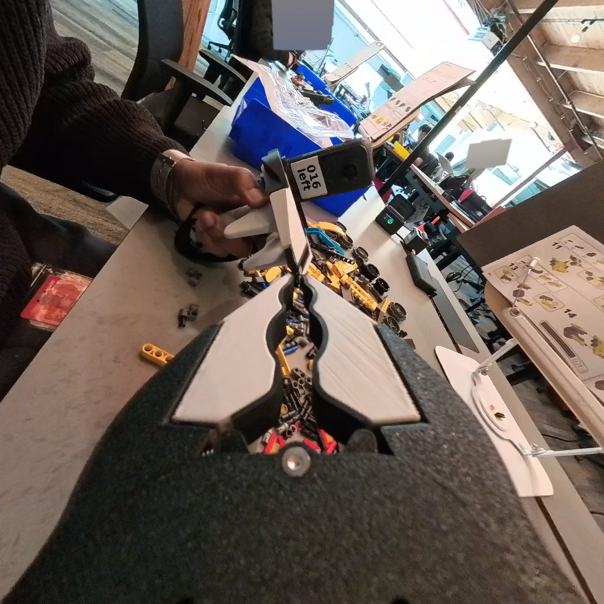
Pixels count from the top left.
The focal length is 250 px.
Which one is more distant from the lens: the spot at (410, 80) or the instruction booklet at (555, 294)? spot at (410, 80)
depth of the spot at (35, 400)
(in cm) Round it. 14
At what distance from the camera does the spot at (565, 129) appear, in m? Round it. 4.99
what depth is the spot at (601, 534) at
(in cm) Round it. 40
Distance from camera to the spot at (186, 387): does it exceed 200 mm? no
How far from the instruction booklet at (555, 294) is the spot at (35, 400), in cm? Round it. 53
